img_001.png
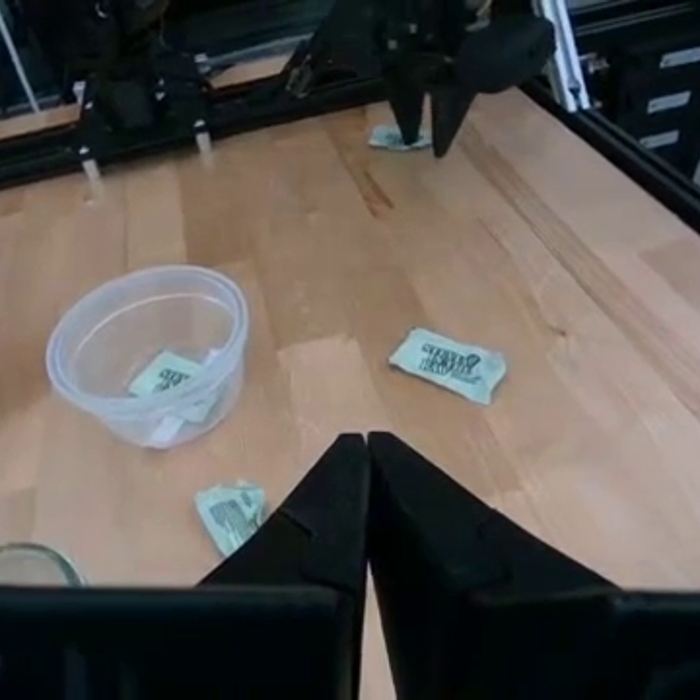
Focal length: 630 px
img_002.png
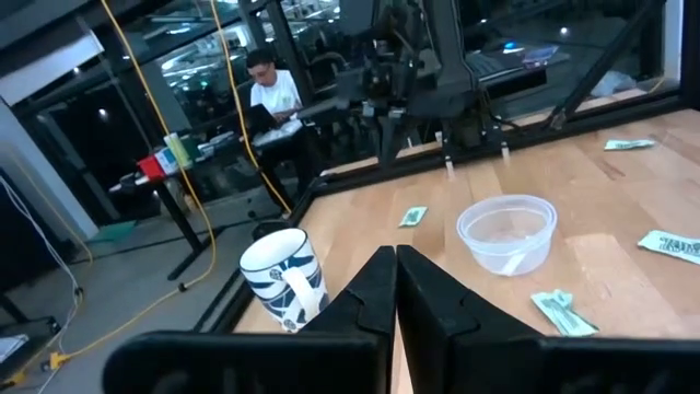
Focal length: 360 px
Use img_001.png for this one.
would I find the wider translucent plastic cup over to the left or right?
Left.

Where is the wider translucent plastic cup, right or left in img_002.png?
Right.

